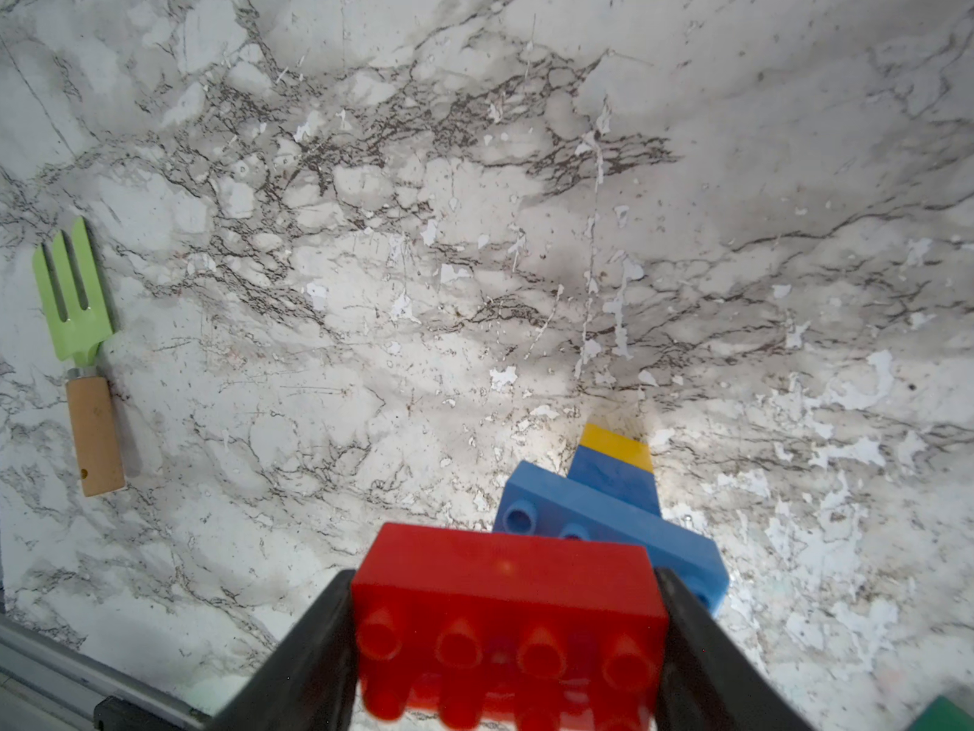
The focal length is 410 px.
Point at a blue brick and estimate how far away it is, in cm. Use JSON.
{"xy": [548, 506], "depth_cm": 11.6}
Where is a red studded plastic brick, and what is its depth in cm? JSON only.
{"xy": [508, 628], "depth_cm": 7.1}
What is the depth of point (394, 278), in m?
0.234
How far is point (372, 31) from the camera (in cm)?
22.5
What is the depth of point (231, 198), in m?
0.264
